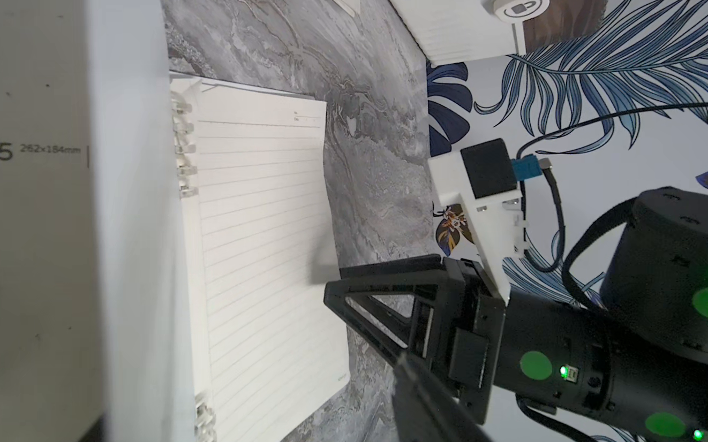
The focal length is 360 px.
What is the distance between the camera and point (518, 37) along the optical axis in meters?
0.51

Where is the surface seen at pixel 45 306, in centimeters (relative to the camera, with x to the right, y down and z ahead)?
(-10.8, 2.9, 11.2)

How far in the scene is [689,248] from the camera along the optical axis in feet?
0.68

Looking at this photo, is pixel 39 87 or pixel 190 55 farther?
pixel 190 55

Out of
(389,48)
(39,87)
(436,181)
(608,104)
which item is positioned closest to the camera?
(39,87)

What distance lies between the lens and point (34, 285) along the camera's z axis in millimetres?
109

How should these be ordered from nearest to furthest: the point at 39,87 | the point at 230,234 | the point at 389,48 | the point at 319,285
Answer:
1. the point at 39,87
2. the point at 230,234
3. the point at 319,285
4. the point at 389,48

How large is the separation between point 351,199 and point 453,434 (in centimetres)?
27.4

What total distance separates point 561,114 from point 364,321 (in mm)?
500

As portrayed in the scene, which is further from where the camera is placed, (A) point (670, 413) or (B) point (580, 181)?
(B) point (580, 181)

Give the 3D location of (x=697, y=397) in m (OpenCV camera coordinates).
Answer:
(0.171, 0.082, 0.233)

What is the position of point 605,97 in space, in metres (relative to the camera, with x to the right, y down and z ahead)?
(0.354, -0.171, 0.578)

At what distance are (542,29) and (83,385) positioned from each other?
22.96 inches

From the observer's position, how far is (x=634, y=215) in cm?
22.8

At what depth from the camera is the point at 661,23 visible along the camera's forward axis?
0.54 meters

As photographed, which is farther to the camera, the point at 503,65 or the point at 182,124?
the point at 503,65

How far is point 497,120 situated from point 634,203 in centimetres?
44.1

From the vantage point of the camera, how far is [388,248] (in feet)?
1.42

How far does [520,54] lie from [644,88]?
0.538 ft

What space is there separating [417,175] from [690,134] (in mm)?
343

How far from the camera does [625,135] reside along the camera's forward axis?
57.5cm

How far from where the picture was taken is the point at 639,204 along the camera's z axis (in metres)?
0.23

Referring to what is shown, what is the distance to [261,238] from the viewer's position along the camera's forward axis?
0.22m
